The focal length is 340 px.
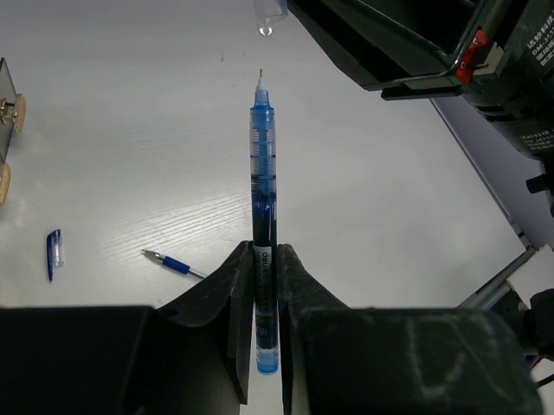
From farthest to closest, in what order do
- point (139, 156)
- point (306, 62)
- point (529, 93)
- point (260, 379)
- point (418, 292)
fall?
point (306, 62)
point (418, 292)
point (139, 156)
point (260, 379)
point (529, 93)

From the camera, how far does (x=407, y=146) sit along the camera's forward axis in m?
0.64

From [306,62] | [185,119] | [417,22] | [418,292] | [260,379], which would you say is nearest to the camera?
[417,22]

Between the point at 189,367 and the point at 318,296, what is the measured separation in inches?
1.61

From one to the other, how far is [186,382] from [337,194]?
478 mm

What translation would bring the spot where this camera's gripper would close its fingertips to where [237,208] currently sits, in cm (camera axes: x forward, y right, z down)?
(28.6, -4.8, -2.1)

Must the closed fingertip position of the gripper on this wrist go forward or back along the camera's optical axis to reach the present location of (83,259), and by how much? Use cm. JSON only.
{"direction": "forward", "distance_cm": 18.9}

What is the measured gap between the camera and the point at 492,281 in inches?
23.14

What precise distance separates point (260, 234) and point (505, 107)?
0.15 meters

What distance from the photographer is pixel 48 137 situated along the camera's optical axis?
0.37 meters

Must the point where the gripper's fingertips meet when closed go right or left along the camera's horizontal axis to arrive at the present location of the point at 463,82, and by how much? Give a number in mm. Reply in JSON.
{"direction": "right", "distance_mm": 77}

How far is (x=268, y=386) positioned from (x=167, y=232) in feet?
0.67

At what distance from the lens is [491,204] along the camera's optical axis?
68.3cm

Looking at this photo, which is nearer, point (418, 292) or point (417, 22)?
point (417, 22)

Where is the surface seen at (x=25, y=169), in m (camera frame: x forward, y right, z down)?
(0.350, -0.266, -0.046)

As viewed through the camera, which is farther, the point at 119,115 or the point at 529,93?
the point at 119,115

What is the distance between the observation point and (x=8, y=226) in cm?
32.3

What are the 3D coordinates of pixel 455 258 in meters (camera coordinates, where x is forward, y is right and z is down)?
(0.571, 0.299, 0.079)

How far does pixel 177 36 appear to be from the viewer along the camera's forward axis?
20.32 inches

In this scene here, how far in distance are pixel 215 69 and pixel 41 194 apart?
0.998 feet

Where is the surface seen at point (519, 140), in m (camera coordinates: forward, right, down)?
(0.194, 0.139, -0.042)

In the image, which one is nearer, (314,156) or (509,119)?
(509,119)

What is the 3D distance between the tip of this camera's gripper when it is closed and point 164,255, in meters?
0.26

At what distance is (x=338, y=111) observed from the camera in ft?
1.96

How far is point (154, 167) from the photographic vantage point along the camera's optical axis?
0.41 meters

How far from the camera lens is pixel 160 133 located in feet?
1.42

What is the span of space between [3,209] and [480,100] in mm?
408
